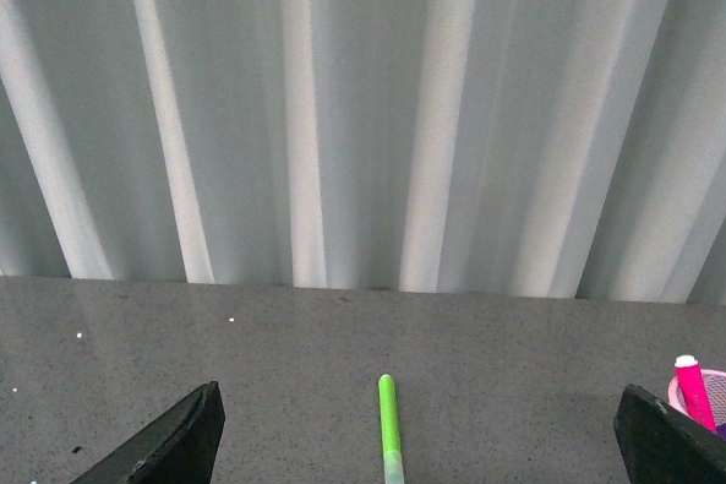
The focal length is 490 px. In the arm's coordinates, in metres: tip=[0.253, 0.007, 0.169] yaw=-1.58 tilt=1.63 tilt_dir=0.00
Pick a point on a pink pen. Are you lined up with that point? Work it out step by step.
Pink pen: at (687, 368)
Where the gripper would land if lowered straight down: below the picture
Gap right in the picture ~ 0.240 m
Gap up in the picture ~ 0.231 m
Picture right, in the arm's axes = (cos(yaw), sin(yaw)) = (cos(-1.58), sin(-1.58)) = (-0.009, -1.000)
Picture up, in the arm's axes = (-sin(yaw), cos(yaw)) = (1.000, -0.009)
Move = gap right * picture right + gap up * picture up = 0.240 * (-0.009, -1.000) + 0.231 * (1.000, -0.009) = (0.229, -0.242) m
Target = tip + move = (0.253, 0.007) + (0.229, -0.242) = (0.482, -0.235) m
Length of the move = sqrt(0.229**2 + (-0.242)**2) = 0.333 m
Lined up (within 0.02 m)? 0.333 >= 0.02, so no
